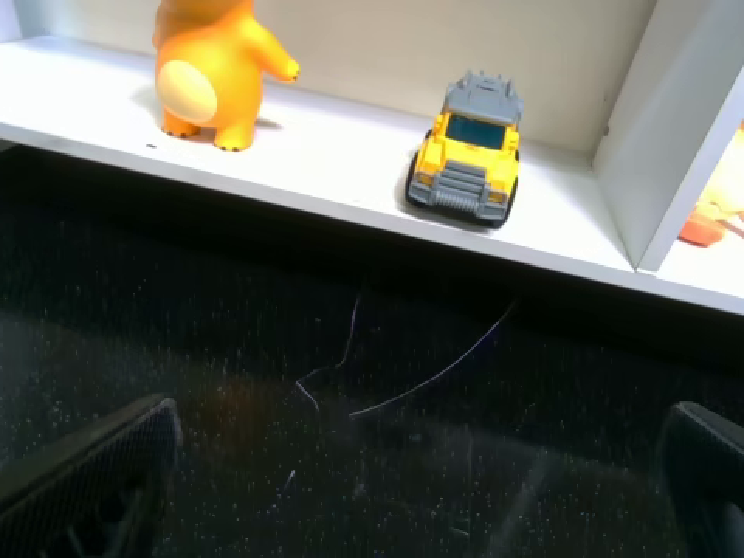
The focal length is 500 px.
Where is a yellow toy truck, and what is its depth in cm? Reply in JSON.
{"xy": [467, 163], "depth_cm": 27.2}
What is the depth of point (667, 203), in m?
0.27
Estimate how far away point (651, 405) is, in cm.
33.6
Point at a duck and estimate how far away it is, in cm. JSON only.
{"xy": [738, 183], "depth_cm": 33.4}
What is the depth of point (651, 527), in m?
0.26
